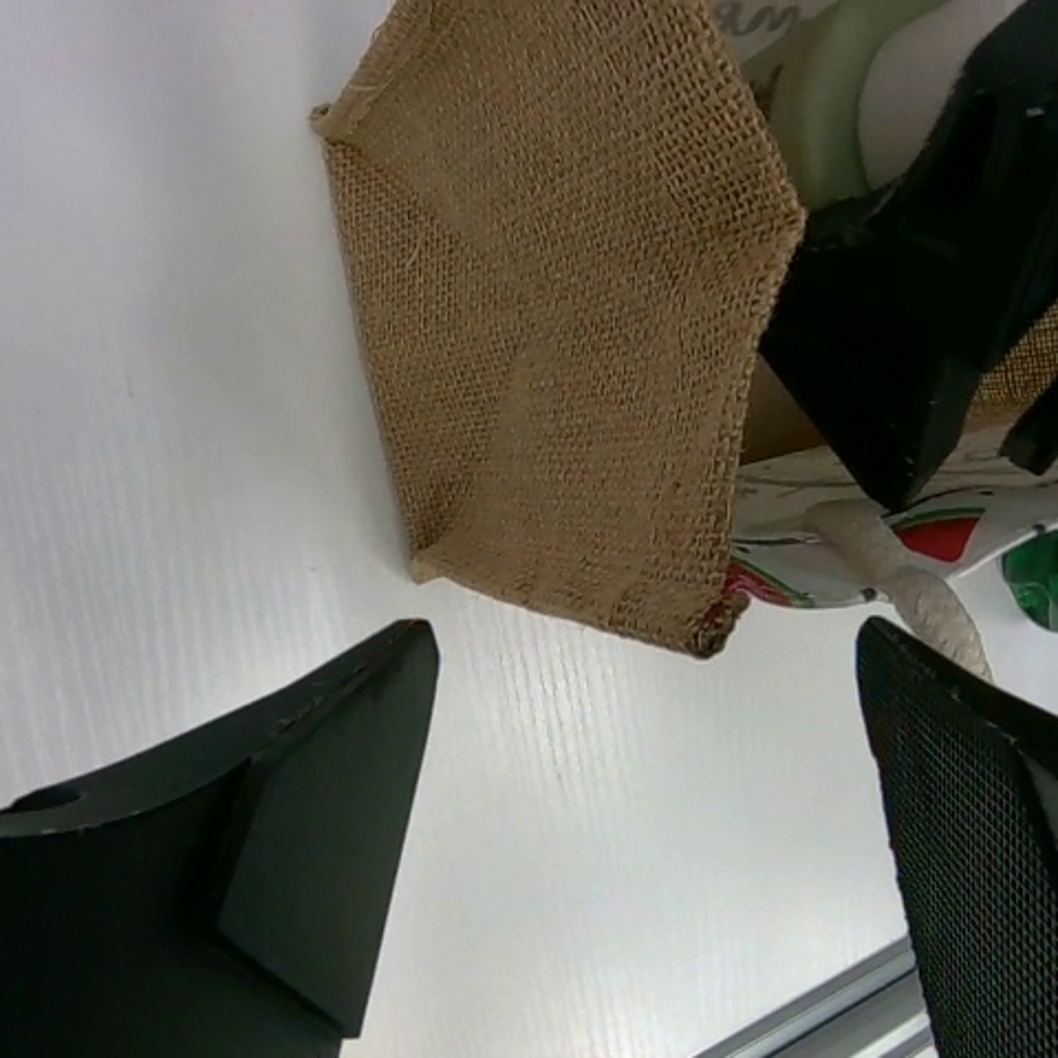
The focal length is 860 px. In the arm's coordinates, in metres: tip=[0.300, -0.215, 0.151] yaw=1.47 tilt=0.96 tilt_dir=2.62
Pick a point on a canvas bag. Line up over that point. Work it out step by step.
Canvas bag: pixel (569, 219)
Where the gripper would land: (638, 641)
Offset right in the image ≈ -0.003 m
Offset up in the image ≈ 0.079 m
Image right, in the arm's axes = (cos(yaw), sin(yaw)) = (cos(1.47), sin(1.47)) = (0.101, 0.995)
Image up, in the arm's axes = (-sin(yaw), cos(yaw)) = (-0.995, 0.101)
Move = offset right × image right + offset up × image up = -0.003 × (0.101, 0.995) + 0.079 × (-0.995, 0.101) = (-0.079, 0.005) m
New position = tip + move = (0.300, -0.215) + (-0.079, 0.005) = (0.221, -0.210) m
Length of the move = √((-0.079)² + 0.005²) = 0.079 m
Lined up already (within 0.02 m)? 0.079 ≥ 0.02, so no
